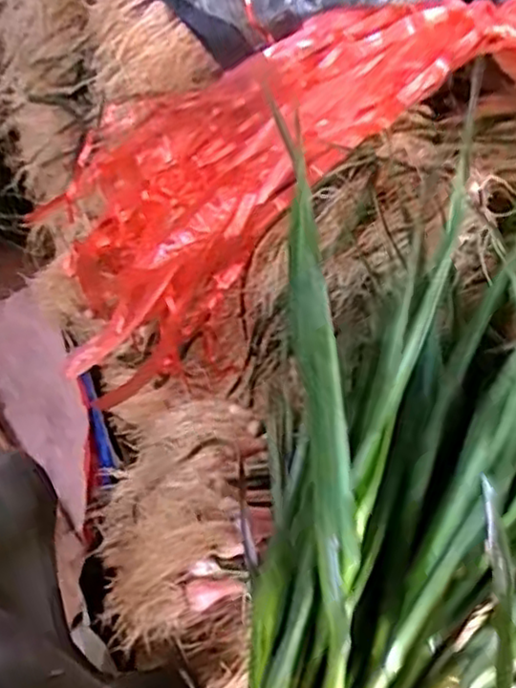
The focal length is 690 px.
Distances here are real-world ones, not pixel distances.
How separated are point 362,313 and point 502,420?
0.644 ft

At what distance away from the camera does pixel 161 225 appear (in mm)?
685

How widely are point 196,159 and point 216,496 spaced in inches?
13.42

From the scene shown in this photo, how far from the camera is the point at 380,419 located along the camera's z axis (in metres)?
0.352

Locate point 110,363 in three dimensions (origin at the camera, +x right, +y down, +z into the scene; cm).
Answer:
(-17.2, 2.4, 81.4)

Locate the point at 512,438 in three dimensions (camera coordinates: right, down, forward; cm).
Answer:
(13.8, 5.1, 36.4)

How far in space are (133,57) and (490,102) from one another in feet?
1.937

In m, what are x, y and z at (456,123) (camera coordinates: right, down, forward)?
(0.166, -0.184, 0.579)

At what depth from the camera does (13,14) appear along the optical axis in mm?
1132

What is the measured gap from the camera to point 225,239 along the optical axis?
597 mm

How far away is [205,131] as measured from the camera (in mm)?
646

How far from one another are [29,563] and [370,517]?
23.4 centimetres

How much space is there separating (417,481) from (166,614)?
18.4 centimetres

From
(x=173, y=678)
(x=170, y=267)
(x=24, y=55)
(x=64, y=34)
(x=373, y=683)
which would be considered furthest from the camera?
(x=24, y=55)

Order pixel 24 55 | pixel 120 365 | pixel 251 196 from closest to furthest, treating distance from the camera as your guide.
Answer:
pixel 251 196, pixel 120 365, pixel 24 55

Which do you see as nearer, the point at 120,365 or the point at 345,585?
the point at 345,585

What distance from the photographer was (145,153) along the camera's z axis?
71.7 cm

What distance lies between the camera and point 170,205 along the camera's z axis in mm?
664

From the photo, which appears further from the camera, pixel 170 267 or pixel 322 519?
pixel 170 267

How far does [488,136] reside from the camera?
1.904 ft

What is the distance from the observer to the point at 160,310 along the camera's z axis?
2.263 feet

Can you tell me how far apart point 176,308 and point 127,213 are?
108 mm

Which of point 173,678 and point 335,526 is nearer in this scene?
point 335,526
